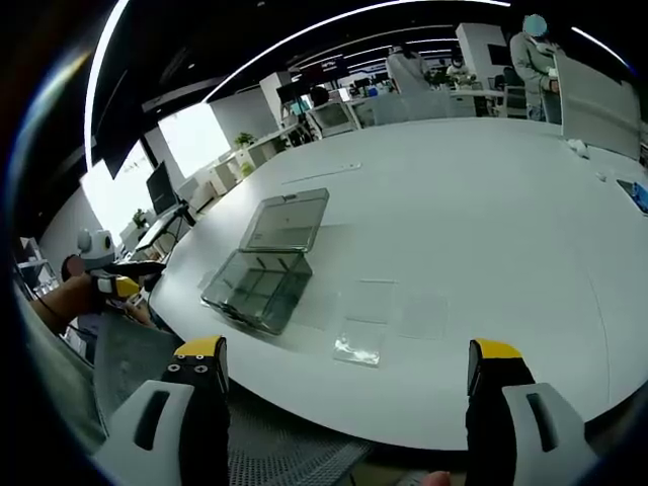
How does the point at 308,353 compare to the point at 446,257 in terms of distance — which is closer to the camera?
the point at 308,353

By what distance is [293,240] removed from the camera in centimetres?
33.0

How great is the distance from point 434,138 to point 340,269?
0.63 m

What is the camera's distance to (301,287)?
0.959 feet

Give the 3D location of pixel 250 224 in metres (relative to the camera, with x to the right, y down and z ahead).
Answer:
(-0.179, -0.044, 0.395)

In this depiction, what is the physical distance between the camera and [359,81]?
4.42 meters

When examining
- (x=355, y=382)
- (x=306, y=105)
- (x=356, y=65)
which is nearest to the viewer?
(x=355, y=382)

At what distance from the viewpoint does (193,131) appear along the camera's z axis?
134.64 inches

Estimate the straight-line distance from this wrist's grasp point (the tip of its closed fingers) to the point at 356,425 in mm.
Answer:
110

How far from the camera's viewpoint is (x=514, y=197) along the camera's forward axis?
28.8 centimetres

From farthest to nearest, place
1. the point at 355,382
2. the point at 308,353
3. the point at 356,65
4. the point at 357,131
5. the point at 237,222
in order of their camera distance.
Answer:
the point at 356,65 > the point at 357,131 > the point at 237,222 > the point at 308,353 > the point at 355,382

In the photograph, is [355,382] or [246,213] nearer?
[355,382]

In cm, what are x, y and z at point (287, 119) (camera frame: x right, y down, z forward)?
(-112.0, -261.9, 376.1)

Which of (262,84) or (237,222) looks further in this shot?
(262,84)

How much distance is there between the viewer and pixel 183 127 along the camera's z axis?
3170 mm

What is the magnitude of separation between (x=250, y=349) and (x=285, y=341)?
0.06m

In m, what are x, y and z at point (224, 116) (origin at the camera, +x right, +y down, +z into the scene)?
(-2.926, -3.243, 4.022)

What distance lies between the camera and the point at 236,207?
737 mm

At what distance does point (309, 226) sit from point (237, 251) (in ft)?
0.49

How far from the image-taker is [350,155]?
717mm

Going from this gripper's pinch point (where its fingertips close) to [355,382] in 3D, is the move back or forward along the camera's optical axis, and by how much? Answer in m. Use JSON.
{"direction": "forward", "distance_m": 0.052}

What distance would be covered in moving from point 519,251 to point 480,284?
8.6cm

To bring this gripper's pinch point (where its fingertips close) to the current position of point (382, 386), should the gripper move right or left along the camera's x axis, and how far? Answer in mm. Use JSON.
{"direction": "right", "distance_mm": 28}

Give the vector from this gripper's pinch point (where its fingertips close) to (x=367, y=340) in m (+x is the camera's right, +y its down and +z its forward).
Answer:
(0.016, 0.046, 0.085)

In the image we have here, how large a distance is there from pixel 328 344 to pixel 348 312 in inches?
1.86

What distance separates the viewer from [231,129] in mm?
4267

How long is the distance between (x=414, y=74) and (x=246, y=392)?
2.66 m
